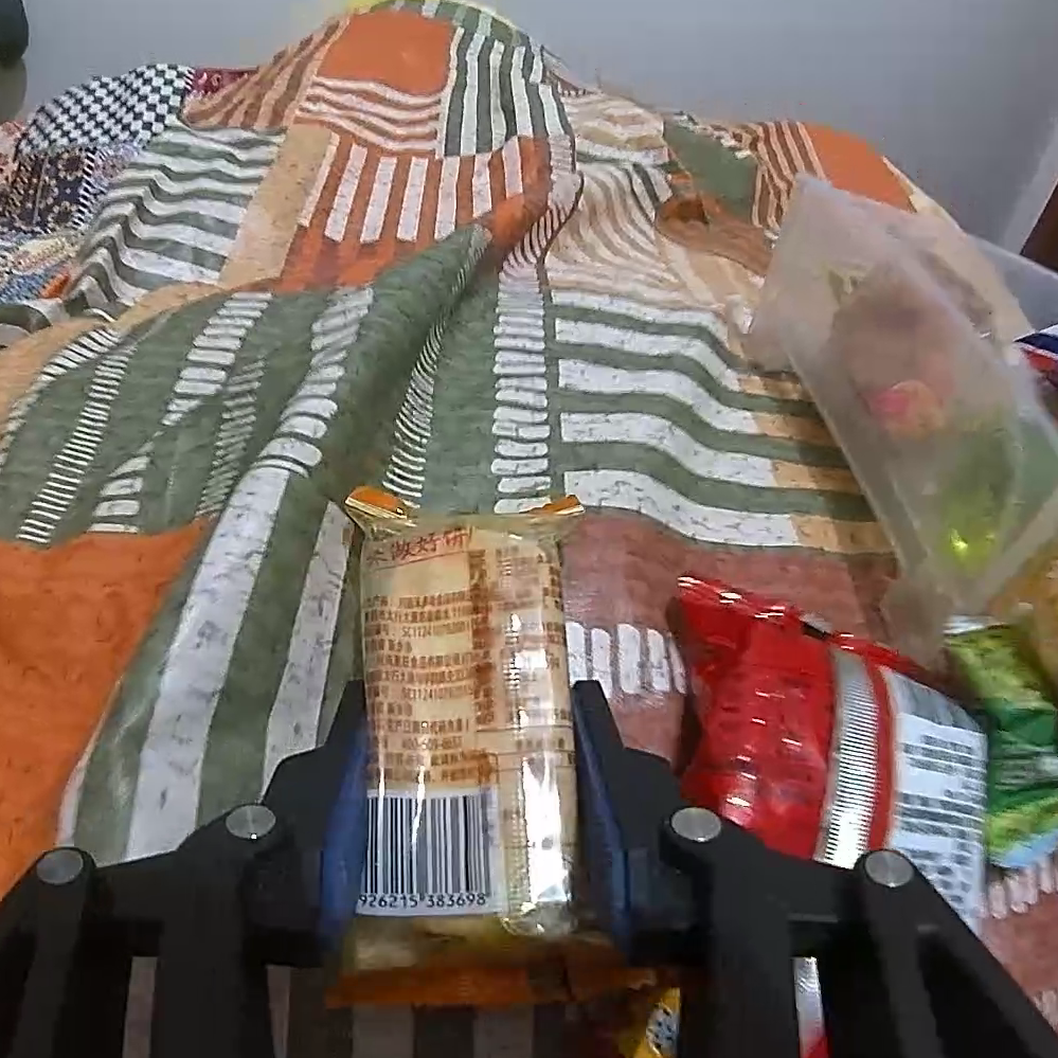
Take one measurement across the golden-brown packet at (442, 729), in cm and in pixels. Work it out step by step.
Real size ≈ 3.4 cm
Opposite edges: (371, 729), (571, 730)
Size in the image = √((571 - 371)² + (730 - 729)²) = 200 px
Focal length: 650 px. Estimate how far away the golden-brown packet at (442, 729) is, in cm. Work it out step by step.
Distance = focal length × real size / size in the image = 650 × 3.4 / 200 = 11.1 cm
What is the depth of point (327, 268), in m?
0.359
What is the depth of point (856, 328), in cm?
17.7
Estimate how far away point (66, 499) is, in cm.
16.3
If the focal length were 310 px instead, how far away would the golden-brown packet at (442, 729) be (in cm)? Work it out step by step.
Distance = focal length × real size / size in the image = 310 × 3.4 / 200 = 5.3 cm
